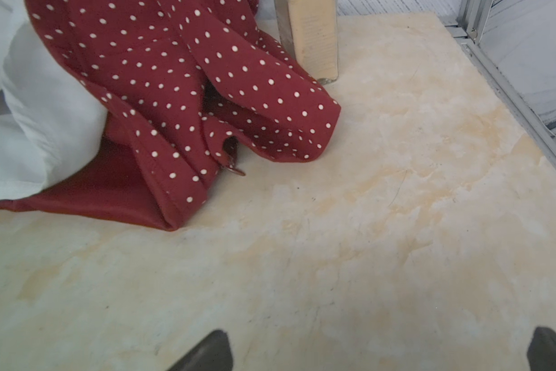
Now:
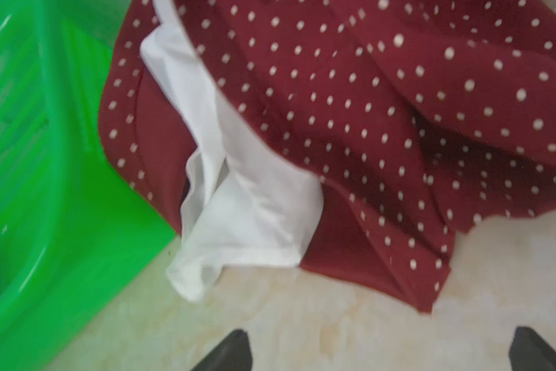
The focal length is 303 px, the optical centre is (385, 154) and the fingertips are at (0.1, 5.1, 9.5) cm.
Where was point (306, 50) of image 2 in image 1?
[131, 34]
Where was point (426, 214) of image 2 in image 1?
[193, 136]
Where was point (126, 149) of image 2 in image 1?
out of view
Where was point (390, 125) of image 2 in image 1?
[183, 83]
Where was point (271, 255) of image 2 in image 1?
out of view
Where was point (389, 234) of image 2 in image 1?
[157, 148]
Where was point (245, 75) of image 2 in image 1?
[63, 25]
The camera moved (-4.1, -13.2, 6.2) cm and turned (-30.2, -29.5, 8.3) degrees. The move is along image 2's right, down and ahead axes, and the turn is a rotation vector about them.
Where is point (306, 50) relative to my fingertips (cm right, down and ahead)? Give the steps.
In image 1: (131, 34)
Lens distortion: small
With the camera's turn undone = (131, 34) rotated by (30.2, 29.5, -8.3) degrees = (264, -107)
Shift in y = -107 - 50 = -157 px
Pixels from centre = -107 - 154 = -261 px
Depth = (focal length × move down - pixels from centre × move ahead) / shift = (303 × (-13.2) - (-261) × 6.2) / (-157) = (-3999.6 - (-1618.2)) / (-157) = -2381.4 / (-157) = 15.2 cm
Right of the camera ≈ -4.0 cm
Down from the camera ≈ -4.8 cm
From the fingertips = (right, down, depth) - fingertips = (-4.0, -4.8, 15.2) - (0.1, 5.1, 9.5) = (-4.1, -9.9, 5.7) cm
Would the fingertips close on that exact spot? no
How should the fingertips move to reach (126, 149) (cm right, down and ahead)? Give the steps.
In image 1: out of view, so can't triangulate
Depth ≈ 18.6 cm
Right of the camera = (x - centre x) × depth / focal length = (126 - 385) × 18.6 / 303 = -15.9 cm
Down from the camera = (y - centre y) × depth / focal length = (149 - 154) × 18.6 / 303 = -0.3 cm
From the fingertips = (right, down, depth) - fingertips = (-15.9, -0.3, 18.6) - (0.1, 5.1, 9.5) = (-16.0, -5.4, 9.1) cm
Would the fingertips close on that exact spot? no
